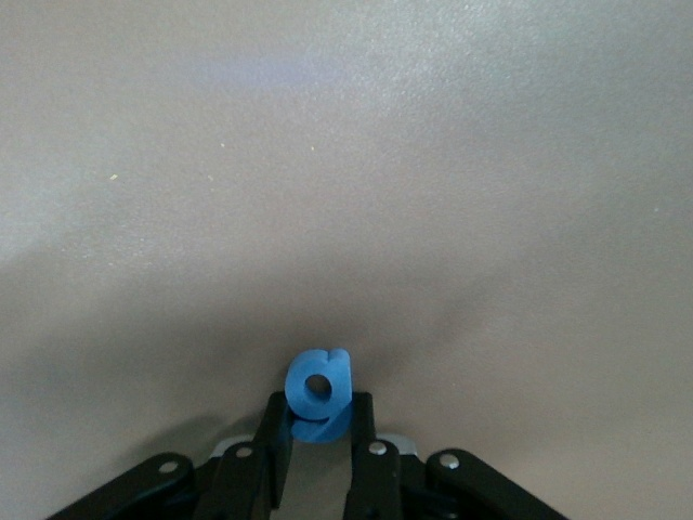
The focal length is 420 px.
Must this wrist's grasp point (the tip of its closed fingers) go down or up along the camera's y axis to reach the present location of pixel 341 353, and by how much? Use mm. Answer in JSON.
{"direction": "up", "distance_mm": 27}

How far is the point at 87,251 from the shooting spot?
0.147 m

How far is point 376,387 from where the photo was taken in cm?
15.4

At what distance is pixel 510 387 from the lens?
15.4 cm

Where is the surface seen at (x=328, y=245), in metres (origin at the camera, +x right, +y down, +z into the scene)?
(-0.007, -0.006, 0.145)

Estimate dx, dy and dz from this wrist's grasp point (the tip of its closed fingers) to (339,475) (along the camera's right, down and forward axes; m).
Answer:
(0.007, 0.023, -0.003)

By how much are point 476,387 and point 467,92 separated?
103 mm

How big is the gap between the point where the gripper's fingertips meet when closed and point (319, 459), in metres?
0.017

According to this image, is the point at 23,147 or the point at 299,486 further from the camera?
the point at 299,486

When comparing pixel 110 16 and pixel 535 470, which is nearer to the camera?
pixel 110 16

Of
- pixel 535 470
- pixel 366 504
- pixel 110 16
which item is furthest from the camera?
pixel 535 470

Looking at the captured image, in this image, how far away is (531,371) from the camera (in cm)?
15.2

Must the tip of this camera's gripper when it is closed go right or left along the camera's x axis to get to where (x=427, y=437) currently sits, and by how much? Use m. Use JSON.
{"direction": "right", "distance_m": 0.040}

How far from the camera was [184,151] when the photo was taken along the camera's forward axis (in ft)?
0.459

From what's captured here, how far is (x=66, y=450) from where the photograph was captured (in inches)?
6.35

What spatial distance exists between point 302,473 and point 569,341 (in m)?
0.111

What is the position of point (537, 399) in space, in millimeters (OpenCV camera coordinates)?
(70, 51, 154)

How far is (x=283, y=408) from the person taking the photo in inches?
5.70

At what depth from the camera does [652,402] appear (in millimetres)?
154

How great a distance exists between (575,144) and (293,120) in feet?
0.306

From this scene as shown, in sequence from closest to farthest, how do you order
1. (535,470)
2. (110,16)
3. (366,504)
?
(366,504) → (110,16) → (535,470)

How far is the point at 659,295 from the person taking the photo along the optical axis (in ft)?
0.480

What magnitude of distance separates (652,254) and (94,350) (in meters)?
0.203

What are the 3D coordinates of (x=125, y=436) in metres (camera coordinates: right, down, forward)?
(-0.086, 0.067, 0.160)

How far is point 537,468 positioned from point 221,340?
0.129 meters

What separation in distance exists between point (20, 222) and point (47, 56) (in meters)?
0.056

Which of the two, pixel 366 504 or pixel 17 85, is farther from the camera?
pixel 17 85
